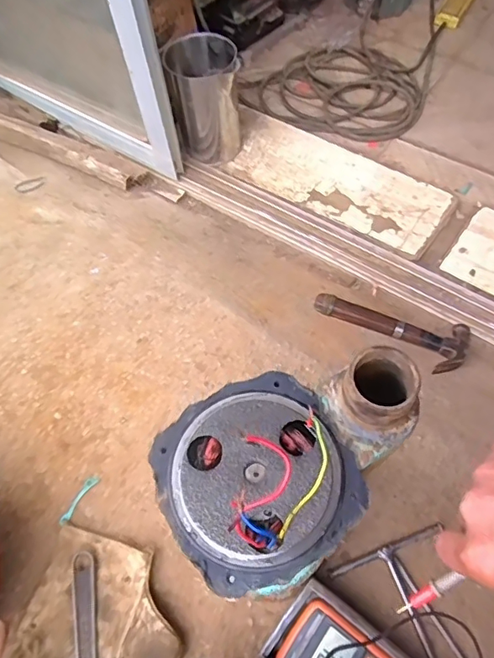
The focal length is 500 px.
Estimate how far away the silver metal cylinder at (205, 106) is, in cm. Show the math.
Edges: (194, 33), (222, 163)
True span across the line of sight ≈ 26.7 cm
Span in pixels = √((222 - 194)² + (163 - 33)²) = 133 px
Distance from the camera = focal length × true span / span in pixels = 500 × 26.7 / 133 = 100.4 cm
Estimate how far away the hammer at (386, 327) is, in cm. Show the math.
Edges: (314, 307), (469, 343)
True span across the line of sight ≈ 26.1 cm
Span in pixels = √((469 - 314)² + (343 - 307)²) = 159 px
Distance from the camera = focal length × true span / span in pixels = 500 × 26.1 / 159 = 82.1 cm
